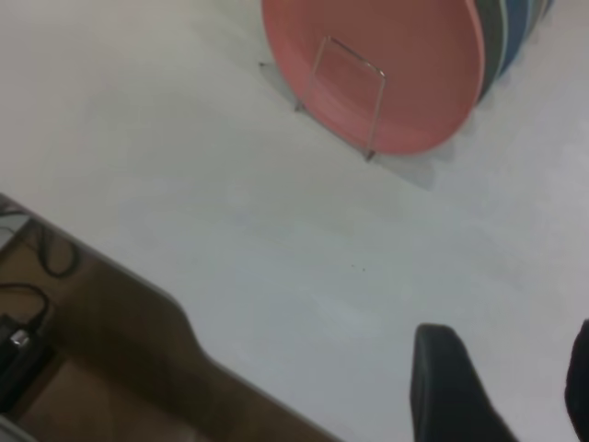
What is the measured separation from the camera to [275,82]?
0.54m

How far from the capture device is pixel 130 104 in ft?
1.68

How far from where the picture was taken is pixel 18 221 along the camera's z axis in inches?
51.77

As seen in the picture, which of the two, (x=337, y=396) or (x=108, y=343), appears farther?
(x=108, y=343)

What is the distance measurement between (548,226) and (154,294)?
0.34 m

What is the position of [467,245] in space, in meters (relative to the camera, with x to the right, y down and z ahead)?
(0.153, 0.017, 0.482)

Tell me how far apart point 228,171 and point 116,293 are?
0.86 m

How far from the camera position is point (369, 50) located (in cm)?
48.1

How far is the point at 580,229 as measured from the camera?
0.50 m

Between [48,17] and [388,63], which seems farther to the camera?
[48,17]

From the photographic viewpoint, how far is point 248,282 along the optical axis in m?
0.45

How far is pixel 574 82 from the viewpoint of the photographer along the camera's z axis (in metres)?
0.58

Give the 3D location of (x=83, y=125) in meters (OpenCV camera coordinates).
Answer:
(-0.182, -0.088, 0.497)

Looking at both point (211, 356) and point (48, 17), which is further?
point (48, 17)

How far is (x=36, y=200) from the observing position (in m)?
0.46

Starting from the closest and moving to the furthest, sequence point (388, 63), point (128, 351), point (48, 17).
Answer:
point (388, 63), point (48, 17), point (128, 351)

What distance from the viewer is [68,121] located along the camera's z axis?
49.7 centimetres

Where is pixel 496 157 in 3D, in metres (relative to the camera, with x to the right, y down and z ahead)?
(0.193, -0.064, 0.526)

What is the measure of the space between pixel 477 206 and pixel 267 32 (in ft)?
0.79

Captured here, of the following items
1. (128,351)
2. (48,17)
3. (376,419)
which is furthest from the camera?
(128,351)

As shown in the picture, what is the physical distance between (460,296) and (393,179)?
11.8 centimetres

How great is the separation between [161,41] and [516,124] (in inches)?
13.89

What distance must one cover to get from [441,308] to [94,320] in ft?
3.16
